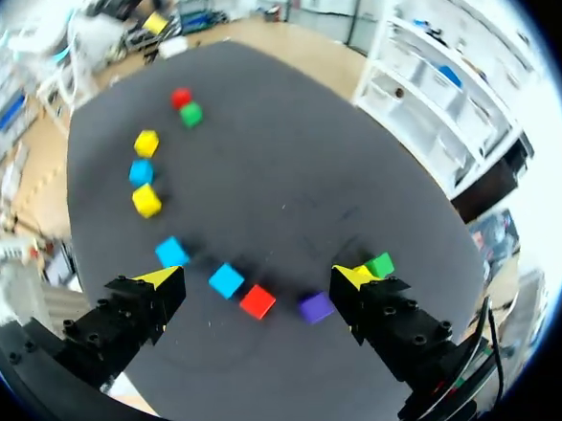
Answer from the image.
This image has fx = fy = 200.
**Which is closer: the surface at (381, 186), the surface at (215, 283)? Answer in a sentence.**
The surface at (215, 283) is nearer.

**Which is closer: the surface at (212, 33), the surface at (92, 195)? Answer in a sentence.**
The surface at (92, 195) is the nearer one.

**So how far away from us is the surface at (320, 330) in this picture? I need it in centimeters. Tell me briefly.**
Looks like 23 cm.

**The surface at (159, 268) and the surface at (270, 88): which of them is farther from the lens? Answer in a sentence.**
The surface at (270, 88) is more distant.

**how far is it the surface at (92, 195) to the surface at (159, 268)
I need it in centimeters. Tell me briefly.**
21 cm or so.

